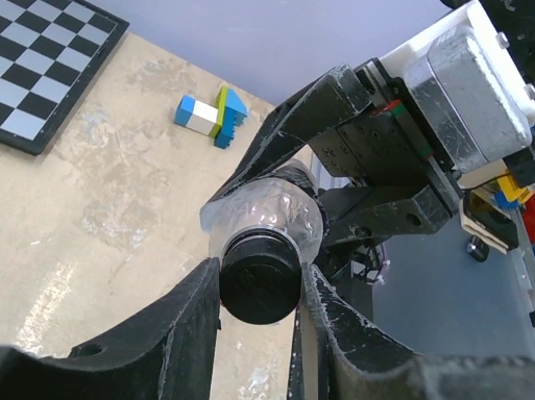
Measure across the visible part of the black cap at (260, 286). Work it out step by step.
Physical span ≈ 3.5 cm
Edge pixels: (260, 229), (260, 323)
Span in pixels = 323 − 229 = 94 px
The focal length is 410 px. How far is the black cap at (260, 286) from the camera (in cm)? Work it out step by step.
Depth = focal length × physical span ÷ span in pixels = 410 × 3.5 ÷ 94 = 15.3 cm
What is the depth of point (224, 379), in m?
0.454
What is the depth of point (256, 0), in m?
0.652
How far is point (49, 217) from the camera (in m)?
0.457
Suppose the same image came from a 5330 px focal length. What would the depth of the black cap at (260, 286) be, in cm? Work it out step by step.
Depth = focal length × physical span ÷ span in pixels = 5330 × 3.5 ÷ 94 = 198.5 cm
